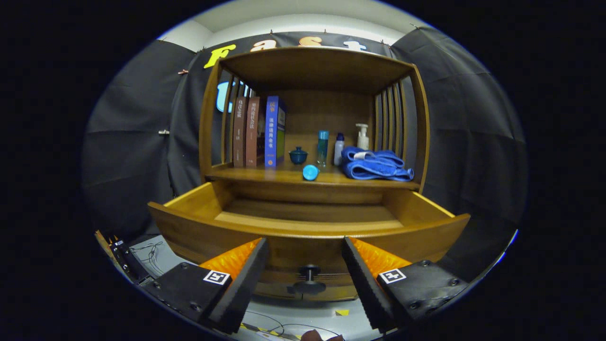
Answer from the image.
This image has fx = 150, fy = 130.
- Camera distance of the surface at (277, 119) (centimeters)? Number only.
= 46.2
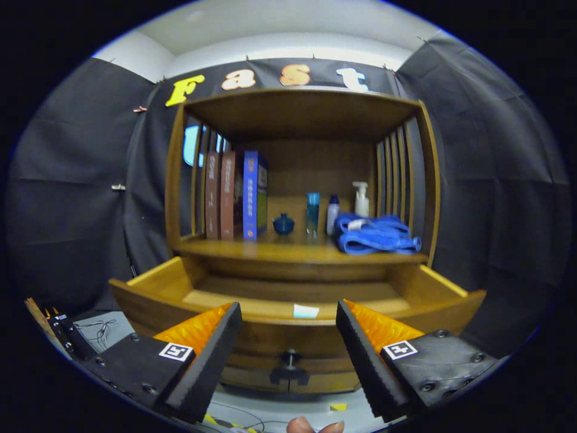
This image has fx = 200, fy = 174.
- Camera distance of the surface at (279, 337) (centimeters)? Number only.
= 14.5
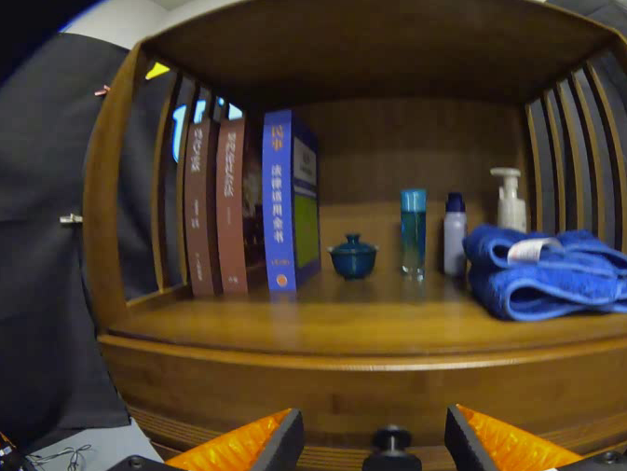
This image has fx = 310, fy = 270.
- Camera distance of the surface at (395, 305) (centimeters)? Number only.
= 27.7
